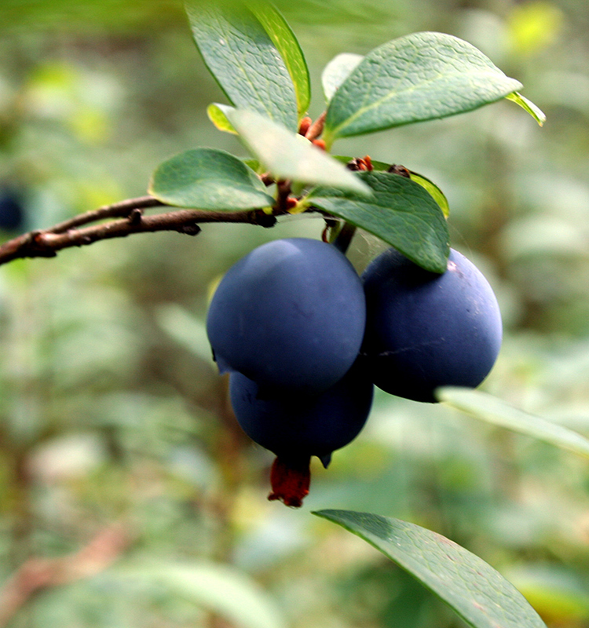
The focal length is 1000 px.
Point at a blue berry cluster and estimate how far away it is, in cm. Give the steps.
Pixel: (341, 344)
Edges: (221, 370), (496, 301)
Size in pixels = sqrt((496 - 221)^2 + (370 - 301)^2) = 284 px
Real size: about 1.8 cm
Depth = focal length * real size / size in pixels = 1000 * 1.8 / 284 = 6.3 cm
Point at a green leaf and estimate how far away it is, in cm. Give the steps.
Pixel: (414, 85)
Edges: (327, 107), (494, 65)
Size in pixels = sqrt((494 - 327)^2 + (107 - 65)^2) = 172 px
Real size: about 1.0 cm
Depth = focal length * real size / size in pixels = 1000 * 1.0 / 172 = 5.8 cm
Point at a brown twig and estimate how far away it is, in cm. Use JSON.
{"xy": [107, 213], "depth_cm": 6.7}
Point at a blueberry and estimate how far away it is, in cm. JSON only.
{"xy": [288, 315], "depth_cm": 5.7}
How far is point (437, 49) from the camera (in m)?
0.062
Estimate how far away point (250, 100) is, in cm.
6.1
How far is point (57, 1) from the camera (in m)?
0.040
